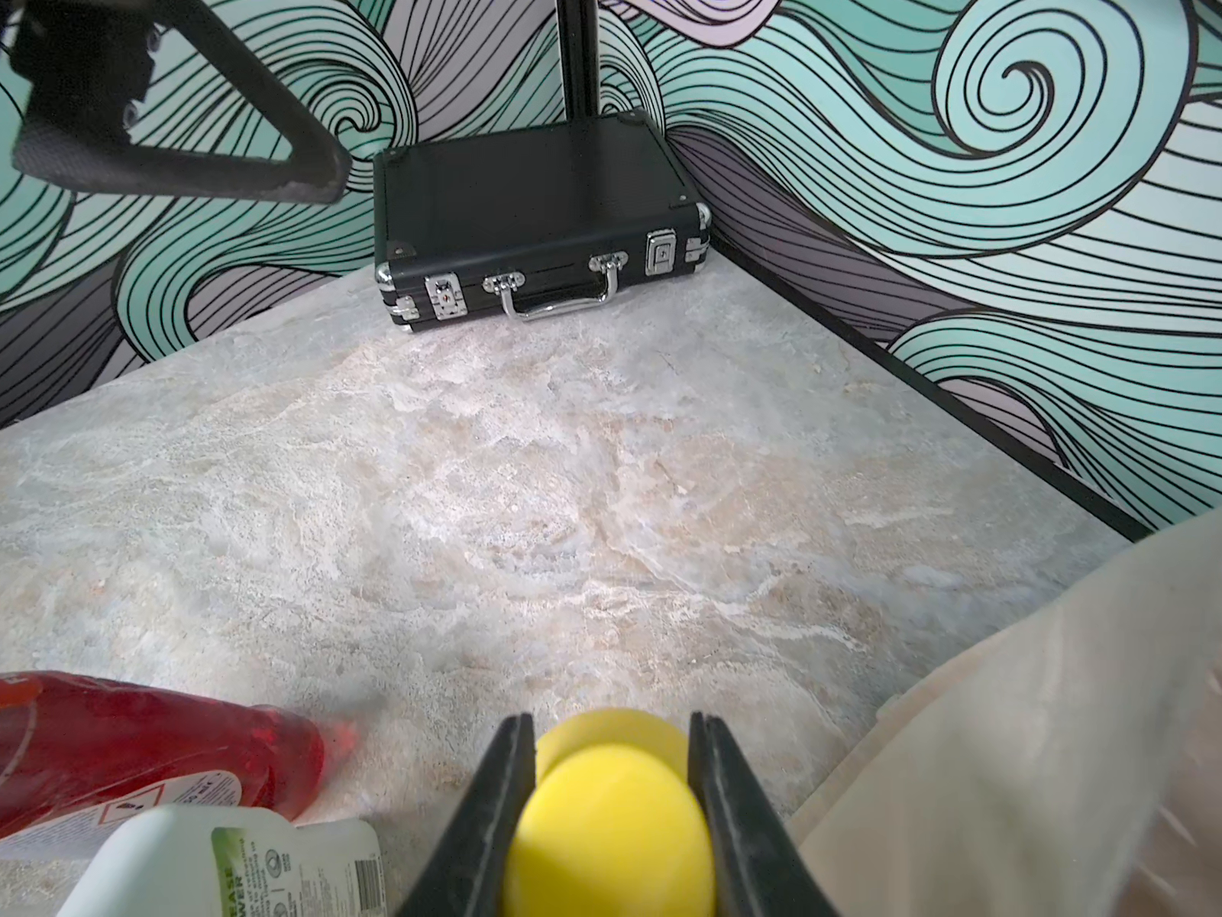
| camera depth of the black hard case at [540, 199] | 48 cm |
| the black hard case at [540, 199] longest dimension | 29 cm |
